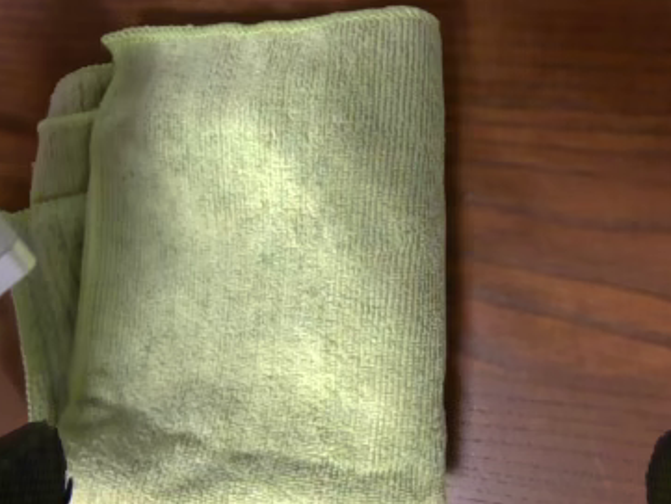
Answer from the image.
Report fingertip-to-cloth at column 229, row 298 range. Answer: 12.0 cm.
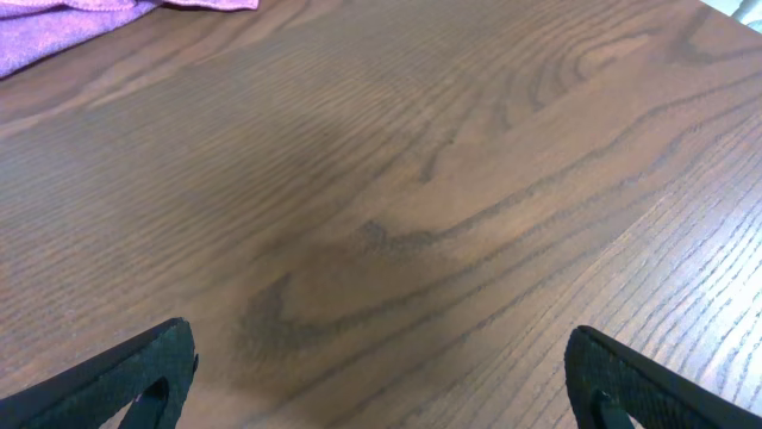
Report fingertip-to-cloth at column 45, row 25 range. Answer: 33.6 cm.
